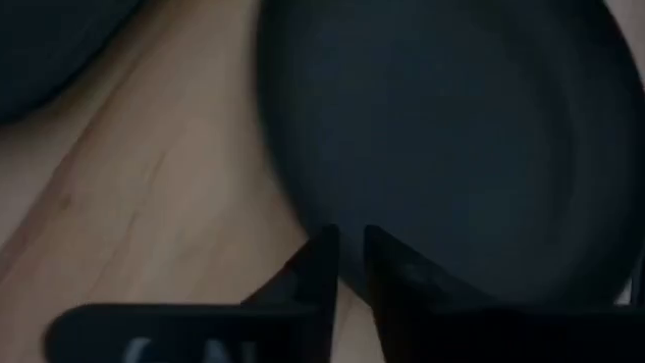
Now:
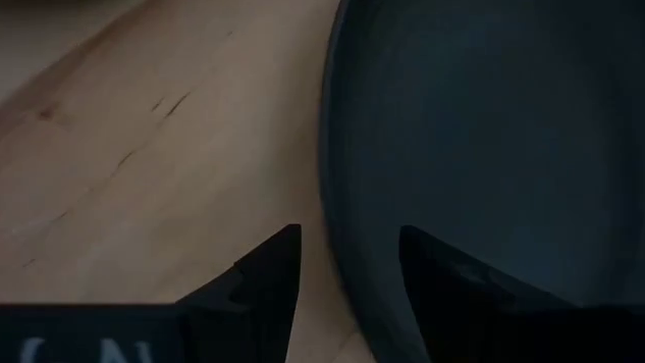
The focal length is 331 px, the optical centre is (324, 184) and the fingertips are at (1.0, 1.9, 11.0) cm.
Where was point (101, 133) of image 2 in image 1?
[108, 205]
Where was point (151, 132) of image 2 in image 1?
[144, 192]
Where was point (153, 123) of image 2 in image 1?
[144, 186]
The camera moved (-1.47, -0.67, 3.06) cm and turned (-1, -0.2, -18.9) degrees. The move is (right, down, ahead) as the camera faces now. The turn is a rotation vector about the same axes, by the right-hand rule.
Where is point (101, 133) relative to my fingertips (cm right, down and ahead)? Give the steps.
In image 1: (108, 205)
Lens distortion: small
Corrected for the turn = (108, 205) rotated by (1, 0.2, 18.9) degrees = (115, 128)
Parallax in x = 115 - 101 = 14 px
Pixels from centre = 115 - 324 = -209 px
Depth = (focal length * move right - pixels from centre * move ahead) / parallax = (331 * (-1.47) - (-209) * 3.06) / 14 = (-486.57 - (-639.54)) / 14 = 152.97 / 14 = 10.9 cm
Right of the camera = (x - centre x) * depth / focal length = (101 - 324) * 10.9 / 331 = -7.3 cm
Down from the camera = (y - centre y) * depth / focal length = (133 - 184) * 10.9 / 331 = -1.7 cm
From the fingertips = (right, down, depth) - fingertips = (-7.3, -1.7, 10.9) - (1.0, 1.9, 11.0) = (-8.3, -3.6, -0.1) cm
Would closing now pinch that exact spot? no
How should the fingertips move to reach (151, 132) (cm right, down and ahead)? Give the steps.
In image 1: (144, 192)
Lens distortion: small
Corrected for the turn = (144, 192) rotated by (1, 0.2, 18.9) degrees = (153, 128)
Parallax in y = 128 - 132 = -4 px, too small to triangulate
Depth by eye: about 11.0 cm
Right of the camera = (x - centre x) * depth / focal length = (151 - 324) * 11.0 / 331 = -5.7 cm
Down from the camera = (y - centre y) * depth / focal length = (132 - 184) * 11.0 / 331 = -1.7 cm
From the fingertips = (right, down, depth) - fingertips = (-5.7, -1.7, 11.0) - (1.0, 1.9, 11.0) = (-6.7, -3.6, 0.0) cm
Would closing now pinch that exact spot? no
